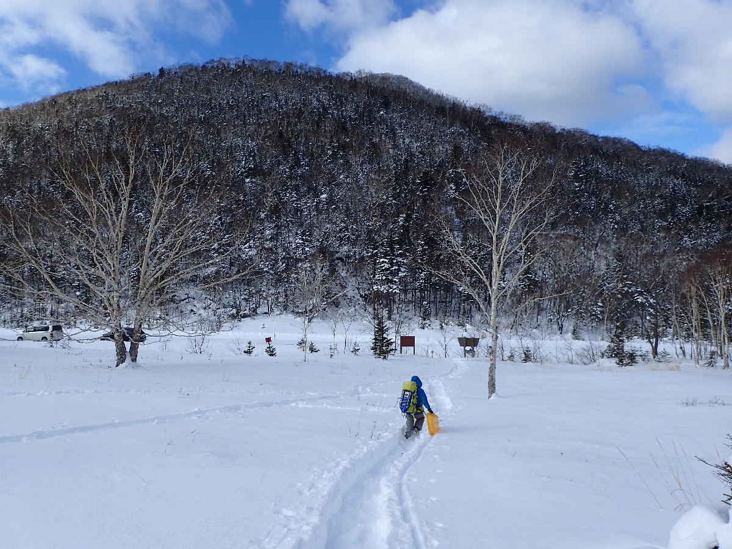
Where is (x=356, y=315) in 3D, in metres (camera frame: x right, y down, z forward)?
(-1.26, 5.48, 52.22)

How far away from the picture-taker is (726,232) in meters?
79.9

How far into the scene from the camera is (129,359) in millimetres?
14742

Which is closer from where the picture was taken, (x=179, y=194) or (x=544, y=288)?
(x=179, y=194)

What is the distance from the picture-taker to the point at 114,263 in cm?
1373

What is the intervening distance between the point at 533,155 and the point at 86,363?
1878cm

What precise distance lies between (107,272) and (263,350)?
47.3 feet

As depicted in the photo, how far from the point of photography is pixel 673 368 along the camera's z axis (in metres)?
23.6

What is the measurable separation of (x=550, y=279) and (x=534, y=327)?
16167mm

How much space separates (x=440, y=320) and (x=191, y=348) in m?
34.2

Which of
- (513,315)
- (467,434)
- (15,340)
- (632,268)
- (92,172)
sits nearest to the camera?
(467,434)

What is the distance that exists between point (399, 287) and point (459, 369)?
29964mm

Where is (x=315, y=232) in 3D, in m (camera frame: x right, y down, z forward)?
(-9.23, -7.78, 71.94)

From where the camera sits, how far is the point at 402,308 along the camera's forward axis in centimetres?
5478

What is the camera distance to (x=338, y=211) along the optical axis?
76125 mm

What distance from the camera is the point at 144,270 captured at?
46.1 feet

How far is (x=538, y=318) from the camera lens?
56.6 metres

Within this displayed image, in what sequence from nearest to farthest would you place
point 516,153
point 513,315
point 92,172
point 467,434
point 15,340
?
point 467,434 → point 516,153 → point 92,172 → point 15,340 → point 513,315

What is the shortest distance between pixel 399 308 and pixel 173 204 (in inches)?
1472

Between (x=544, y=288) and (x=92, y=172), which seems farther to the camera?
(x=544, y=288)

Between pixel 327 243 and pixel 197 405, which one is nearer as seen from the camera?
pixel 197 405

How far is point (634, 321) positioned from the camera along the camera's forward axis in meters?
51.3

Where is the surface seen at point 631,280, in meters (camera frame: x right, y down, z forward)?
(34.16, 0.75, 50.53)
